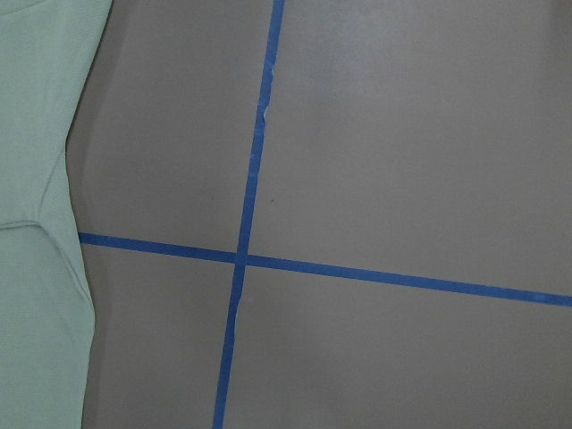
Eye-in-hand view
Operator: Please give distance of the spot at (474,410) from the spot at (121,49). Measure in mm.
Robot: approximately 467 millimeters
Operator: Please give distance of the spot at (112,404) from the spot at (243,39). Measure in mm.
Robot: approximately 355 millimeters
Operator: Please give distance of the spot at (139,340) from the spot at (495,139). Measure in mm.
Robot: approximately 376 millimeters
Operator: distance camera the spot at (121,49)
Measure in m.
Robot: approximately 0.371 meters
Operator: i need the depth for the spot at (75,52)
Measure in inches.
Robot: approximately 14.5 inches
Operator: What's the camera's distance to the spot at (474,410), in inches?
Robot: approximately 15.3 inches
